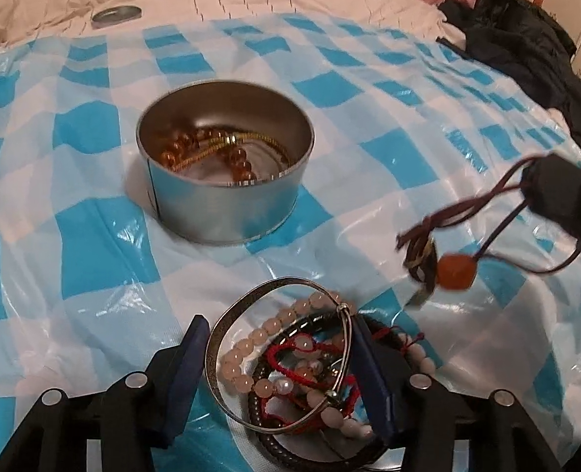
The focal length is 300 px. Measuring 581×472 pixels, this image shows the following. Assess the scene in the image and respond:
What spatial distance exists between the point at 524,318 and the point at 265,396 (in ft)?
0.557

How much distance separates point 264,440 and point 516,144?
0.433 meters

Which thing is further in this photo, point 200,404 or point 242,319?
point 242,319

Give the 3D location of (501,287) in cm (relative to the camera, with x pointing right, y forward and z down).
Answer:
(14.1, 16.4, 3.2)

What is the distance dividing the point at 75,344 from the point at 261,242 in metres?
0.115

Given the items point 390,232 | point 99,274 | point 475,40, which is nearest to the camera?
point 99,274

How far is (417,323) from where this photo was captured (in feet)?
0.485

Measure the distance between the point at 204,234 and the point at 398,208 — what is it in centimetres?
12.2

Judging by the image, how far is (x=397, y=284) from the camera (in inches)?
6.20

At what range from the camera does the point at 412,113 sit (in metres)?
0.252

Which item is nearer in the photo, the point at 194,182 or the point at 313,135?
the point at 194,182

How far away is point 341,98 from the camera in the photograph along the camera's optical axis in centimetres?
26.0

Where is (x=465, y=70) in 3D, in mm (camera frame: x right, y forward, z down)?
(413, 545, -388)

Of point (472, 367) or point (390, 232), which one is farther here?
point (390, 232)

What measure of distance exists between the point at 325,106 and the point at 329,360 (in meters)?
0.213

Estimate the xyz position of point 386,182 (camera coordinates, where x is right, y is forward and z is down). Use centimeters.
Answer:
(6.6, 19.9, -3.7)

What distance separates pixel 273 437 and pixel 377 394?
51 millimetres

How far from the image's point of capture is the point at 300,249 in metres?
0.172

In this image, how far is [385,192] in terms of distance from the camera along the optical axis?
0.194m

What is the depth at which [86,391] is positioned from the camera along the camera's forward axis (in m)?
0.100

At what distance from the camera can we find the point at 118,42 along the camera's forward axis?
0.995ft

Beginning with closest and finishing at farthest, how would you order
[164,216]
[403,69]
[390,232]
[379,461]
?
[379,461], [164,216], [390,232], [403,69]

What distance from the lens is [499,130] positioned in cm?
31.8
